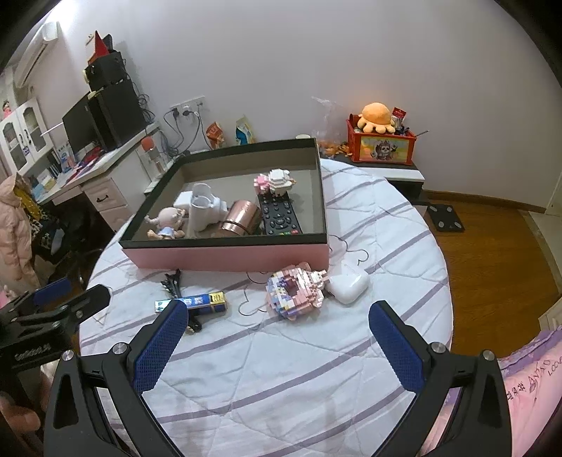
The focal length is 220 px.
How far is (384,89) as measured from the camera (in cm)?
81.6

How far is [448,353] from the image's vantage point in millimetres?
56

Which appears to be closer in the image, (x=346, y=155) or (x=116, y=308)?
(x=116, y=308)

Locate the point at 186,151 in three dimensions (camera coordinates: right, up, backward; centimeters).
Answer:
(-56.1, 55.5, -118.0)

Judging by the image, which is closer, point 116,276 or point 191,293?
point 191,293

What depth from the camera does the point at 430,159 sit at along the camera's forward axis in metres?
1.055

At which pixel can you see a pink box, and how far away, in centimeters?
(228, 258), 24.0 centimeters

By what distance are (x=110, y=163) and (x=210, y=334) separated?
1.041 meters

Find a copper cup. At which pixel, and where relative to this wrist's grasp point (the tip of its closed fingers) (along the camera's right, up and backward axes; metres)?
[241,220], offset (-0.043, 0.061, -0.122)

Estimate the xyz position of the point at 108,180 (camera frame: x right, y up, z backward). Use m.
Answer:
(-0.827, 0.297, -0.796)

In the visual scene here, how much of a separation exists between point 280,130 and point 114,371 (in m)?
1.245

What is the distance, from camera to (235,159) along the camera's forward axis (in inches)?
15.27

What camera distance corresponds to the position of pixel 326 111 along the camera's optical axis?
88.5 centimetres

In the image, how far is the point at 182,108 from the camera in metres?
1.013

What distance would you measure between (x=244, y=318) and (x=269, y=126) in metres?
1.130

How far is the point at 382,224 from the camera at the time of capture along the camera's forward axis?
268 mm

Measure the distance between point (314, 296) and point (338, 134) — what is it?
1.053 meters

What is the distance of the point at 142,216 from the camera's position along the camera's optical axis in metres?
0.298

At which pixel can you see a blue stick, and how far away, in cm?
[197,302], 21.1 cm

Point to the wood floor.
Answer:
(492, 246)

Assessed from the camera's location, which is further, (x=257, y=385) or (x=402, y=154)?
(x=402, y=154)

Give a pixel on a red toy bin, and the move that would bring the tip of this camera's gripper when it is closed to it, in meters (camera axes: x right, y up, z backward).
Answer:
(381, 146), offset (0.491, 0.483, -0.736)

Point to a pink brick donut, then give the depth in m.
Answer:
(293, 294), 0.206 m
